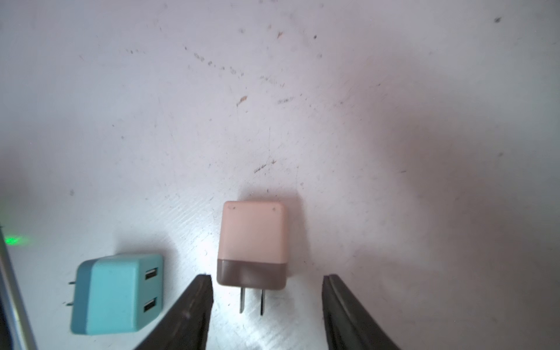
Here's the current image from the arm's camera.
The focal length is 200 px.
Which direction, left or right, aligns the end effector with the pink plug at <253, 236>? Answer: left
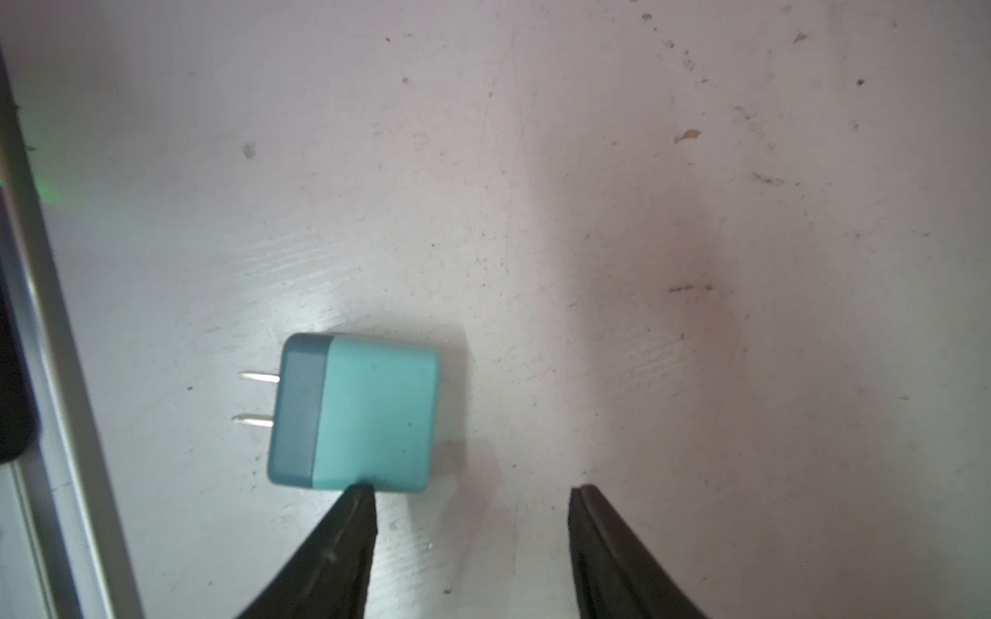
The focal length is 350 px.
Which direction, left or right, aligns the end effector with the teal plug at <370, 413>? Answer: left
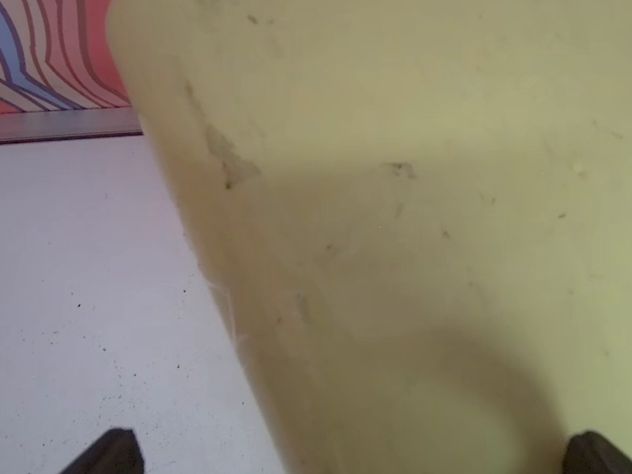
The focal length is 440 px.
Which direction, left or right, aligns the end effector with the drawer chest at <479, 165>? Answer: right
